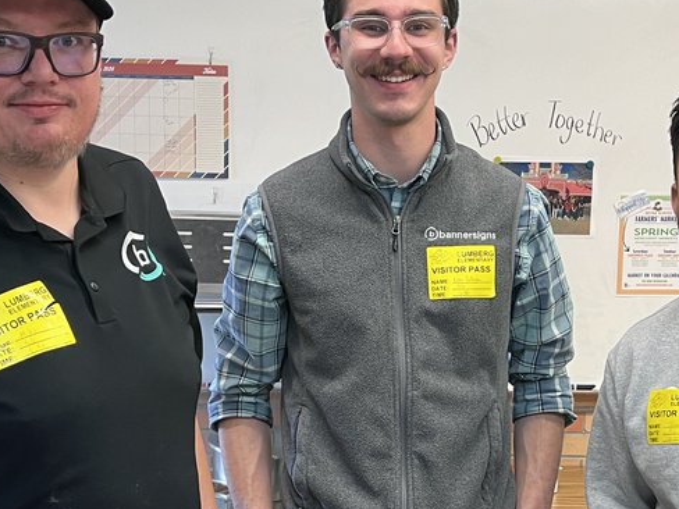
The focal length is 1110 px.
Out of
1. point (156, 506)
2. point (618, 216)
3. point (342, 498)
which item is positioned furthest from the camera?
point (618, 216)

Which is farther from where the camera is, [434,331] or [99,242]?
[434,331]

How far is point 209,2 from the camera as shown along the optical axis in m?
3.26

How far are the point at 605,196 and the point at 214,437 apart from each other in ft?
4.31

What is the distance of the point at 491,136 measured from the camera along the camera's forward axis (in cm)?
324

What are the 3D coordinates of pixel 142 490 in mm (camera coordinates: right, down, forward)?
(-233, 281, 1312)

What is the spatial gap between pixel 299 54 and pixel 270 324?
62.2 inches

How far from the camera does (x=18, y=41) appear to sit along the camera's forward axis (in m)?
1.31

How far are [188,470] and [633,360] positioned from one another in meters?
0.68

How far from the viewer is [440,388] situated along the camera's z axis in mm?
1722

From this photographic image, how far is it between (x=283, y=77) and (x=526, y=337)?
5.32 feet

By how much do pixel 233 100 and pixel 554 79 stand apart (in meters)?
0.92

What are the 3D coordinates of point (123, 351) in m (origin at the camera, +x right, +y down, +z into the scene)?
(-0.26, 0.12, 1.33)

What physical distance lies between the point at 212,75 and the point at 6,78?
1.99 meters

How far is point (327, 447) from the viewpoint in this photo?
1.75m

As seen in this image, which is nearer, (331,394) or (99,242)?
(99,242)

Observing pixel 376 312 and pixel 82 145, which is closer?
pixel 82 145

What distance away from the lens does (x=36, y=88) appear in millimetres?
1304

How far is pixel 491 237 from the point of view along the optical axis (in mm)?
1784

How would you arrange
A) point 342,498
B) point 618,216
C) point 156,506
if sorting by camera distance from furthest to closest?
point 618,216 → point 342,498 → point 156,506

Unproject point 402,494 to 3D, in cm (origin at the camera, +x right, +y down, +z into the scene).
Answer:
(10, 37, 170)

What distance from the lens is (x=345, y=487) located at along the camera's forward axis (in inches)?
67.5

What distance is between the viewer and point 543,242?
185 cm
